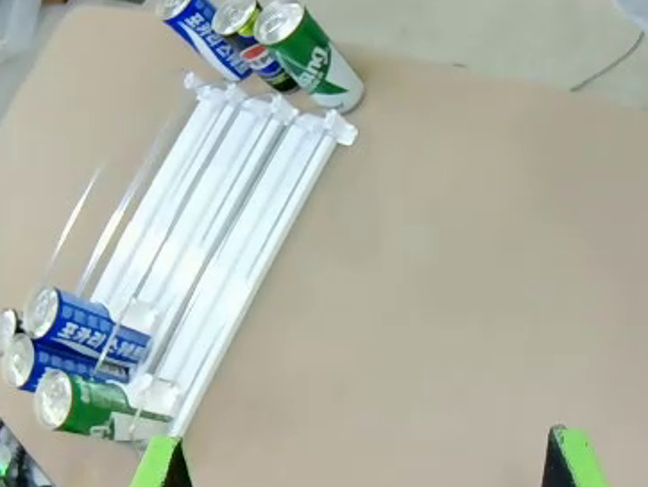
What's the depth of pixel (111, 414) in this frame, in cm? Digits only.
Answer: 54.4
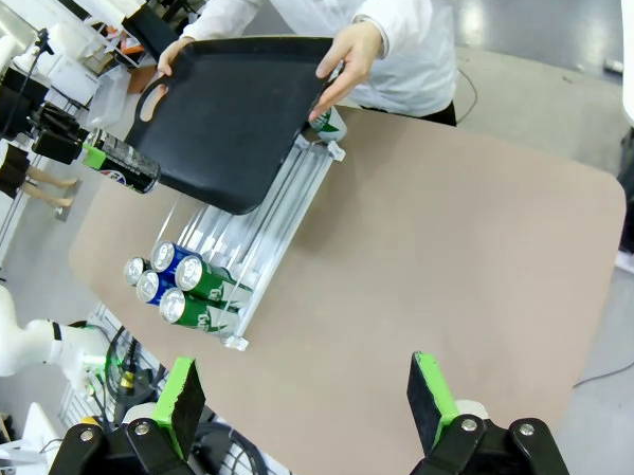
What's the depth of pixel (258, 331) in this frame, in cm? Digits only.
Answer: 61.3
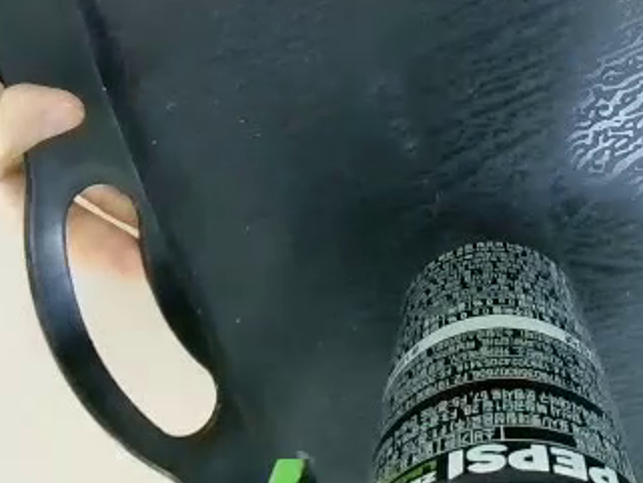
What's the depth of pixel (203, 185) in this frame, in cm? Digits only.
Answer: 25.8
